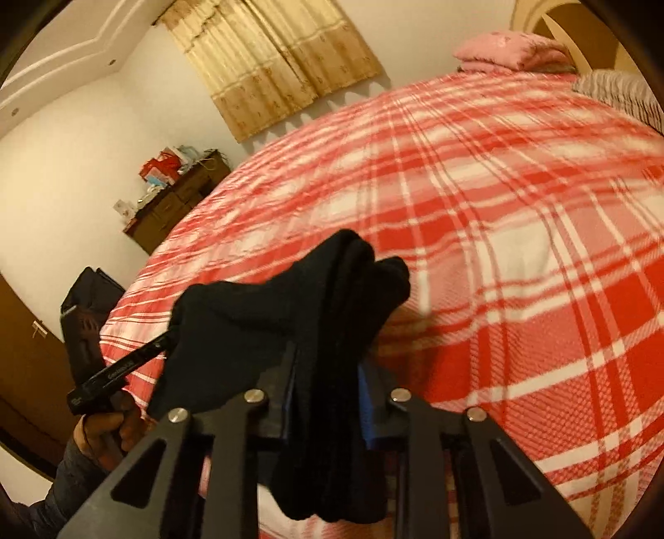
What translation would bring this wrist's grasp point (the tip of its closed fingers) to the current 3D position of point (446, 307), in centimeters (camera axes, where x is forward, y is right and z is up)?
(1.1, 7.2, 2.2)

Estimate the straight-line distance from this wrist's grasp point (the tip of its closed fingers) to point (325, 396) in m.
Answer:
0.032

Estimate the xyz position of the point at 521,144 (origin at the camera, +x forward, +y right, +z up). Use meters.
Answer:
(0.213, 0.246, 0.172)

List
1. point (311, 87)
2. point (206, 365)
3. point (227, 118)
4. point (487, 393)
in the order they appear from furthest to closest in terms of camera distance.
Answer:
point (227, 118), point (311, 87), point (206, 365), point (487, 393)

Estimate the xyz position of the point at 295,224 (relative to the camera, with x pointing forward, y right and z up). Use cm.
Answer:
(32.9, -3.8, 7.5)

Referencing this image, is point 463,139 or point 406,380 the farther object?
point 463,139

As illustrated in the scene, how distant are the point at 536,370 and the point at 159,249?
906 millimetres

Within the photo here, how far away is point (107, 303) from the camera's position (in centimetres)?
147.3

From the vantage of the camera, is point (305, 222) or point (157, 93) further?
point (157, 93)

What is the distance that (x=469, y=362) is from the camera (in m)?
0.110

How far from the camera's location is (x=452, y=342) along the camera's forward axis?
0.124 m

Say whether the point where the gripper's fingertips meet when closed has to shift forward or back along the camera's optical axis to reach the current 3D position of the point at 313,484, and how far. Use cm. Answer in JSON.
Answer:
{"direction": "back", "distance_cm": 4.7}

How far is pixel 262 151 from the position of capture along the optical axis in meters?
1.232

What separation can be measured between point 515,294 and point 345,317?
9.2 centimetres

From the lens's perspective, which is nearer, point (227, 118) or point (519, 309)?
point (519, 309)

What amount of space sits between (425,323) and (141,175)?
109.35 inches

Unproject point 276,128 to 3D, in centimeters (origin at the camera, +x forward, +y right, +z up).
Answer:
(201.0, -43.1, 139.8)

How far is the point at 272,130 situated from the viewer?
2.034m

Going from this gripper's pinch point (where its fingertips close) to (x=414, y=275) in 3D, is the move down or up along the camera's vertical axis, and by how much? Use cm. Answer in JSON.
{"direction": "up", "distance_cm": 4.1}

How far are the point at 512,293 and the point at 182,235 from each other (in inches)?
31.24

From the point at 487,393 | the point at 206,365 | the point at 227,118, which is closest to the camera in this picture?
the point at 487,393

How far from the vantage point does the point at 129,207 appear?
5.542ft

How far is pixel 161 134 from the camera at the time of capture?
2091 mm

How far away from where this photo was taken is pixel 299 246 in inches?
11.08

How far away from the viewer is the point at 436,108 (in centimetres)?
45.3

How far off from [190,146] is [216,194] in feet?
6.730

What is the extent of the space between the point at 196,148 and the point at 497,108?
2802 mm
